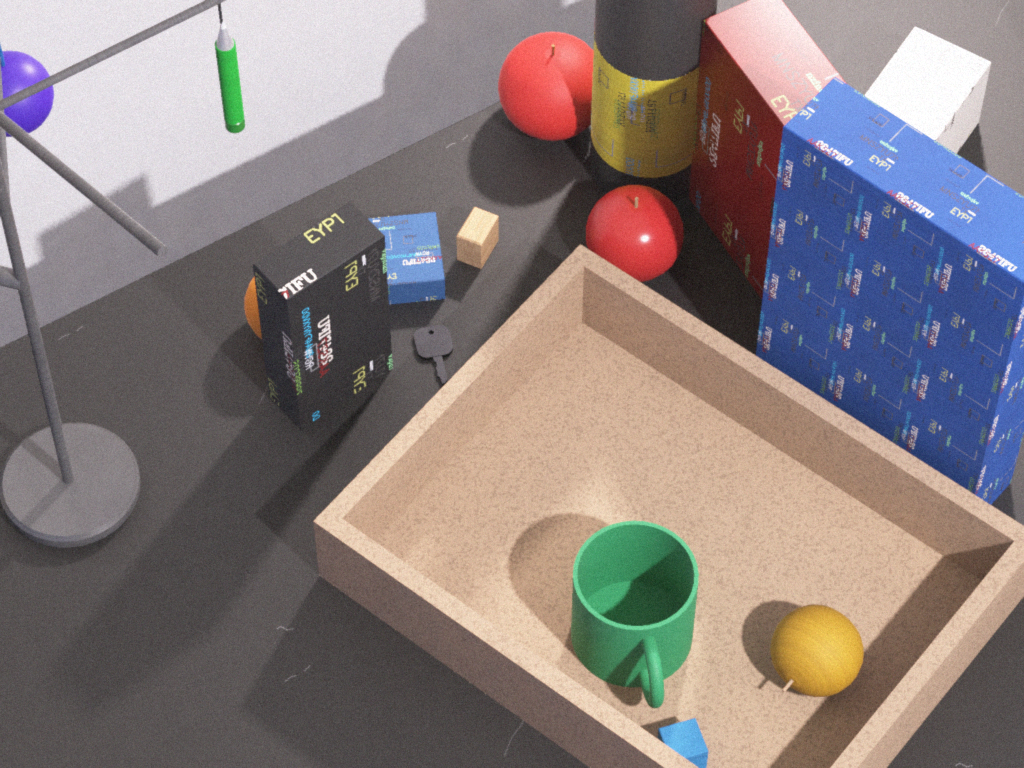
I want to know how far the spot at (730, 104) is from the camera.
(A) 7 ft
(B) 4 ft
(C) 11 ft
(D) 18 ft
A
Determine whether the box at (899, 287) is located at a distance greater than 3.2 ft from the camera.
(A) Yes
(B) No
A
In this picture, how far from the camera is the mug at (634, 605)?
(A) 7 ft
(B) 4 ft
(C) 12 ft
A
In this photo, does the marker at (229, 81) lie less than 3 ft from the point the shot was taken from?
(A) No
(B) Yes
A
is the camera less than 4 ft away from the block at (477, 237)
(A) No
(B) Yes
A
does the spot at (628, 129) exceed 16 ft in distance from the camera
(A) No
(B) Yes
A
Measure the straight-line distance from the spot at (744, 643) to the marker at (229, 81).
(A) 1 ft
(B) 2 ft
B
